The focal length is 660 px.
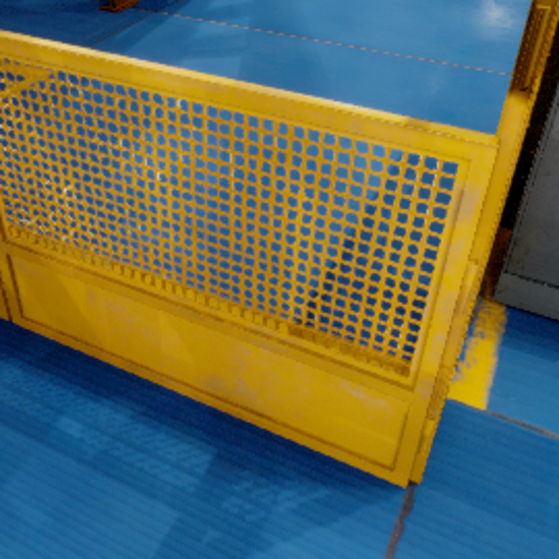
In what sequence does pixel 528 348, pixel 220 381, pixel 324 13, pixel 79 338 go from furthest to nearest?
1. pixel 324 13
2. pixel 528 348
3. pixel 79 338
4. pixel 220 381

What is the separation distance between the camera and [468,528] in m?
2.59

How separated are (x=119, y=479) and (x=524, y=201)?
7.16ft

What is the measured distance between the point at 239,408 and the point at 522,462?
1.16 meters

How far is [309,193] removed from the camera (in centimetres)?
429

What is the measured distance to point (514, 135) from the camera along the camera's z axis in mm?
1747

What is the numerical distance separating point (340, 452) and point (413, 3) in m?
6.37

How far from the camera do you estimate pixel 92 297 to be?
2.88 m

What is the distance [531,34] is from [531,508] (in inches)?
72.7

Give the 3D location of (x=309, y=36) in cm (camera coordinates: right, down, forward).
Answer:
(29, -250, 658)

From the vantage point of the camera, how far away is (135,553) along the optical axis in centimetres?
241

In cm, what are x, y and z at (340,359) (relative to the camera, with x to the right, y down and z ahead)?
(21, 28, 247)

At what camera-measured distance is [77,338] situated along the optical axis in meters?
3.10

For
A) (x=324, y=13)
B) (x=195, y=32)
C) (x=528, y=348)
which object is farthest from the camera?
(x=324, y=13)

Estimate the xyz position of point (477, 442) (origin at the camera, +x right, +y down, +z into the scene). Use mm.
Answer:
(804, 654, 2891)

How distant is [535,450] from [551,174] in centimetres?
118

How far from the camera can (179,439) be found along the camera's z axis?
279 centimetres

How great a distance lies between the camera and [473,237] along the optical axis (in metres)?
1.92

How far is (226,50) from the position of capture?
20.3 ft

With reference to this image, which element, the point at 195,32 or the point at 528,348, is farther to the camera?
the point at 195,32

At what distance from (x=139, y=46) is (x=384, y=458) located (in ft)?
16.1

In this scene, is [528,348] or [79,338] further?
[528,348]
